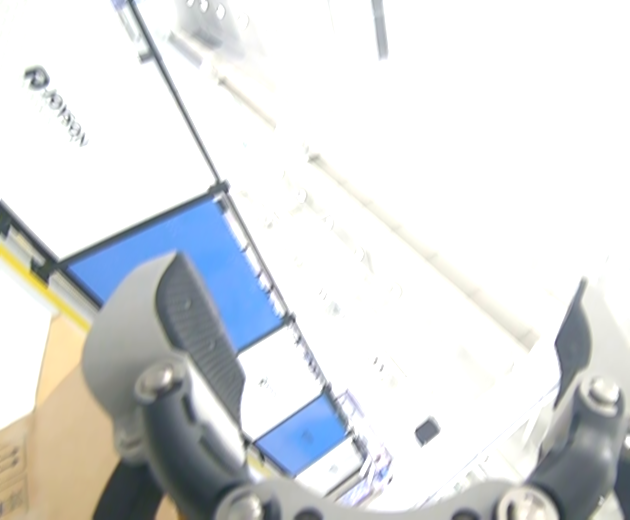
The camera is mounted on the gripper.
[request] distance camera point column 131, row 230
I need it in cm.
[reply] 258
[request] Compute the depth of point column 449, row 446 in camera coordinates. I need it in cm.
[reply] 573
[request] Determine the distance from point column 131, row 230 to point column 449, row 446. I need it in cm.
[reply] 555
